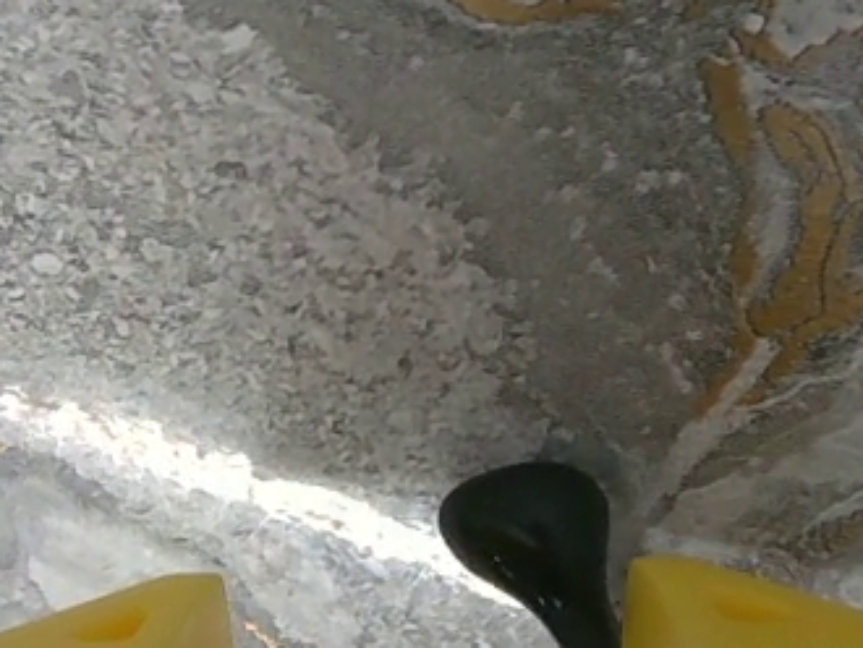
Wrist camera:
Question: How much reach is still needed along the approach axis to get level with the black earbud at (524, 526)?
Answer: 0.8 cm.

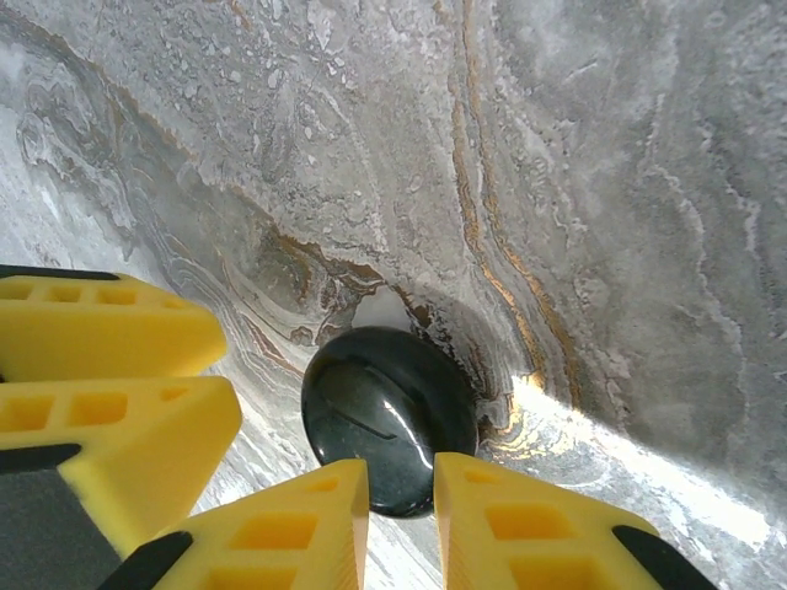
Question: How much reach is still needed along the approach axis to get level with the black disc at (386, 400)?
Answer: 1.8 cm.

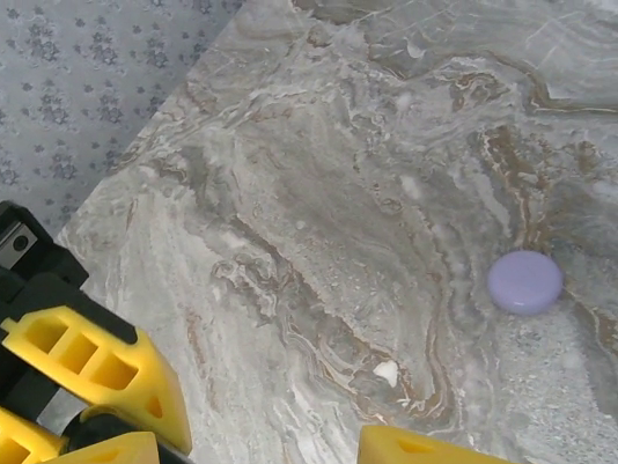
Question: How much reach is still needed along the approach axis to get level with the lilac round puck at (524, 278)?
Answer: 23.0 cm.

